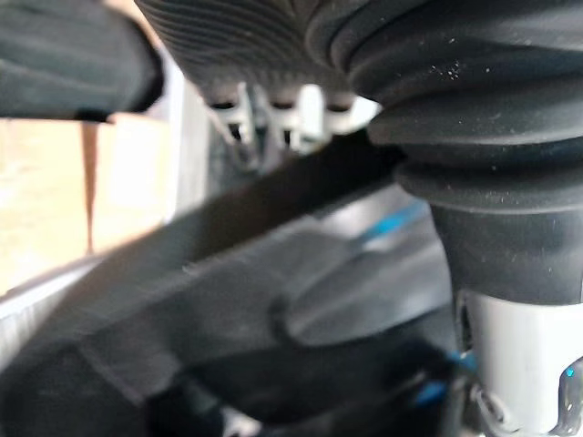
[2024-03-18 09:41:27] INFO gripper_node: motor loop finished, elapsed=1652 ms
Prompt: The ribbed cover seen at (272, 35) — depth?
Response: roughly 7.2cm

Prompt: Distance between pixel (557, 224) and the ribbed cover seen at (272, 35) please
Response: roughly 9.0cm

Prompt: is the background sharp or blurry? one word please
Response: blurry

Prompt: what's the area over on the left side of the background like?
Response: it's a bright, tan or light-brown area with a darker vertical line running through it.

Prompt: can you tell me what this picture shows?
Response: it's a close-up of black ribbed parts and a silvery-grey piece on the right, with blurry dark shapes, bits of blue and a tan area behind them.

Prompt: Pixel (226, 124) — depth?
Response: roughly 13.4cm

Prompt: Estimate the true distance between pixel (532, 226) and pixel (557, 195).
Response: roughly 2.7cm

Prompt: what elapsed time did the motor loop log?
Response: the log gives an elapsed time of 1652 ms.

